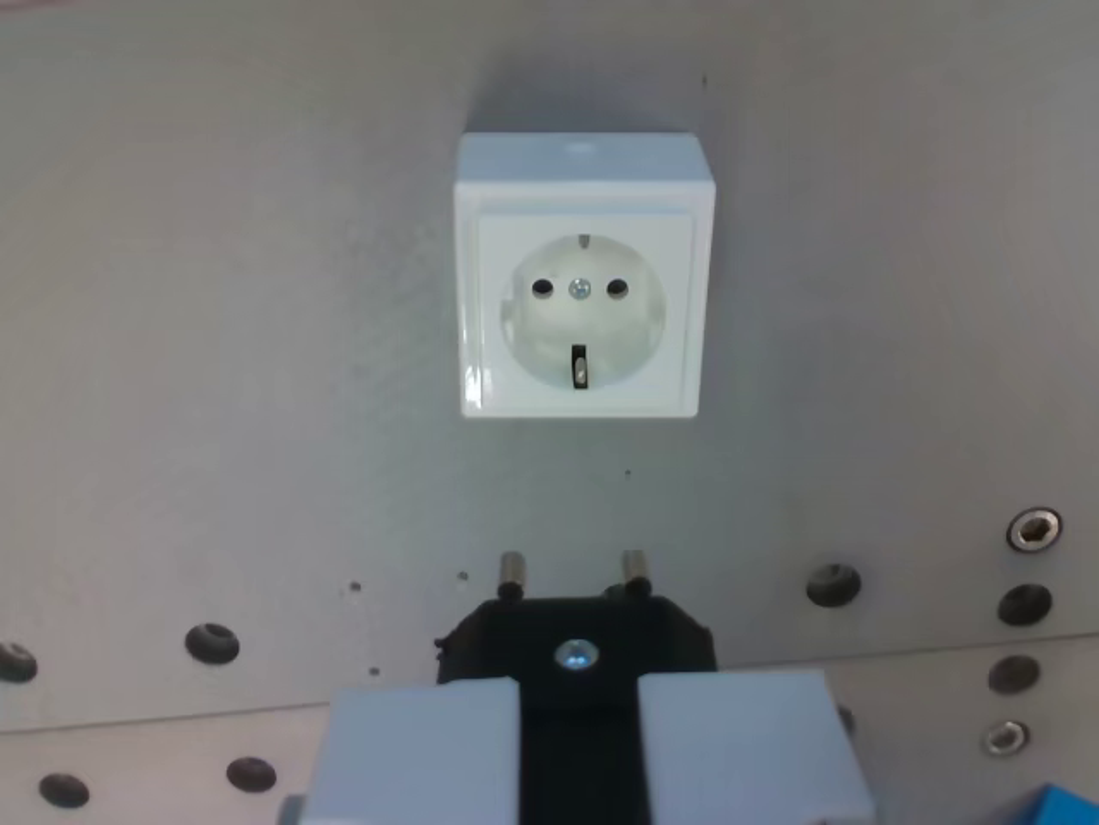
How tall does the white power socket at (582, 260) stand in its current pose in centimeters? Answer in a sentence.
As it sits, the white power socket at (582, 260) is 5.2 cm tall.
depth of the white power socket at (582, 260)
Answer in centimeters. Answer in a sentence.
The camera sees the white power socket at (582, 260) at a depth of 25.7 cm.
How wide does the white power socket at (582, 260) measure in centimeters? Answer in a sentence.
A grasp on the white power socket at (582, 260) requires a jaw opening of about 5.9 cm.
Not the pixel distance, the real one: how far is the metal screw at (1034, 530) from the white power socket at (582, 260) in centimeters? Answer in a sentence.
distance from the metal screw at (1034, 530) to the white power socket at (582, 260) is roughly 18.6 cm
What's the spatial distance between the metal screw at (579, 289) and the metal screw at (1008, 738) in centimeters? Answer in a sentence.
The direct distance between the metal screw at (579, 289) and the metal screw at (1008, 738) works out to 24.6 cm.
